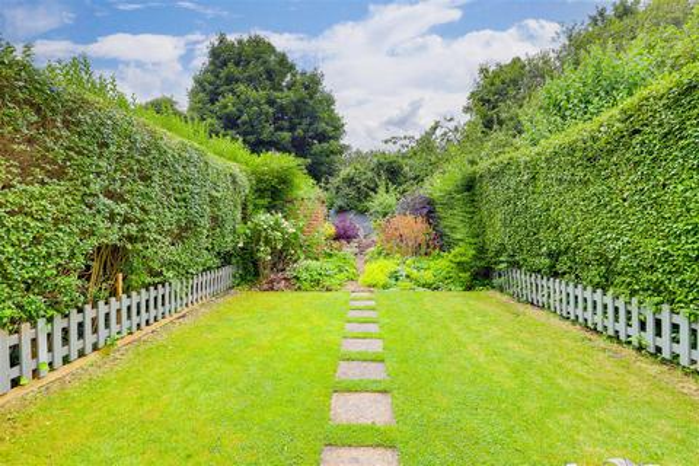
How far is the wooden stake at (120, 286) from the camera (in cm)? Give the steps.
Edge pixels: (119, 272), (119, 297)
Real span ≈ 29.0 cm
Span in pixels = 297 − 272 = 25 px
Focal length ≈ 400 px
Distance = focal length × real span / span in pixels = 400 × 29.0 / 25 = 464.0 cm
